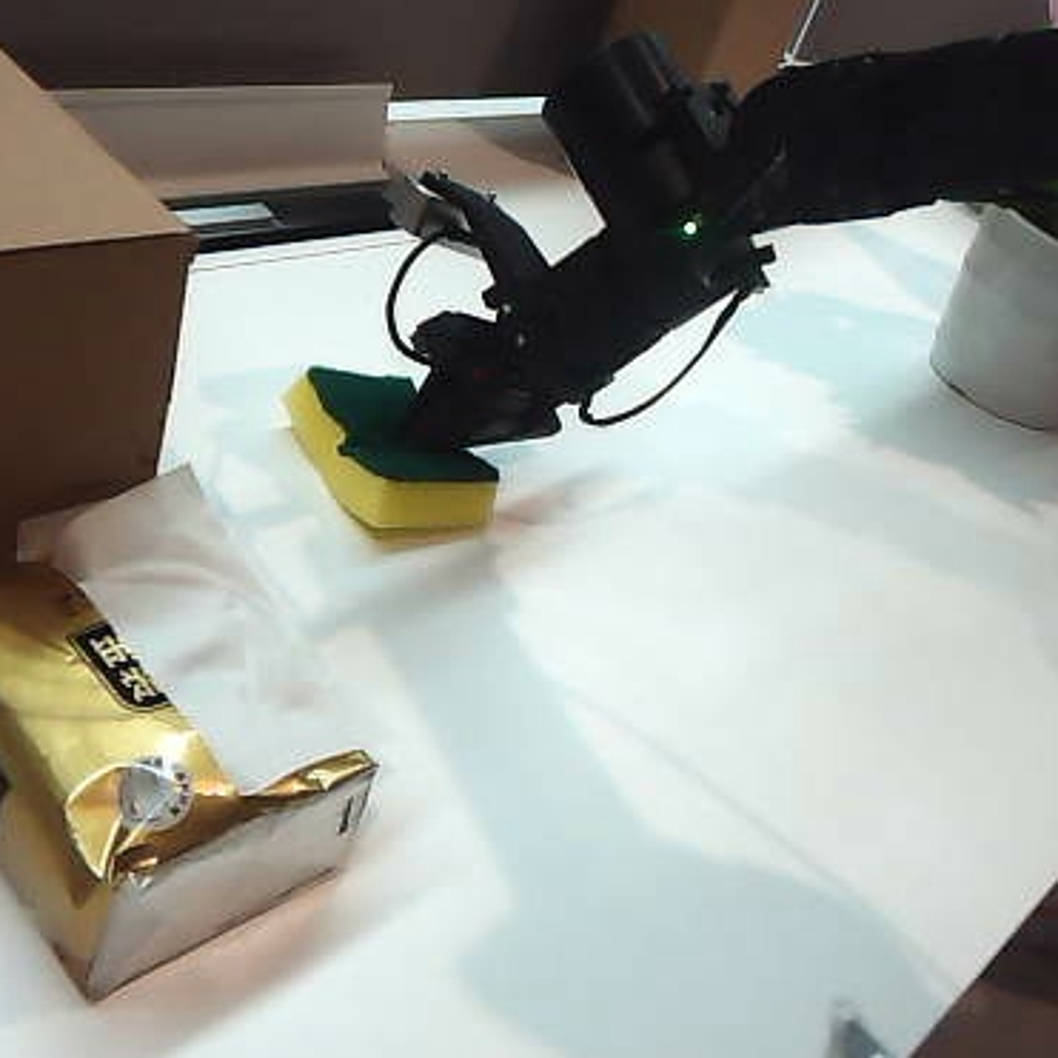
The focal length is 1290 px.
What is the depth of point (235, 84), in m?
0.87
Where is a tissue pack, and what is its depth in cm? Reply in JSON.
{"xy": [104, 802], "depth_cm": 37.9}
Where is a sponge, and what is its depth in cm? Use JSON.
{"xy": [394, 486], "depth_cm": 59.7}
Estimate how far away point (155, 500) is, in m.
0.47
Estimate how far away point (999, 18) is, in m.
1.61
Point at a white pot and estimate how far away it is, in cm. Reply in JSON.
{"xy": [1033, 337], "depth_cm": 89.2}
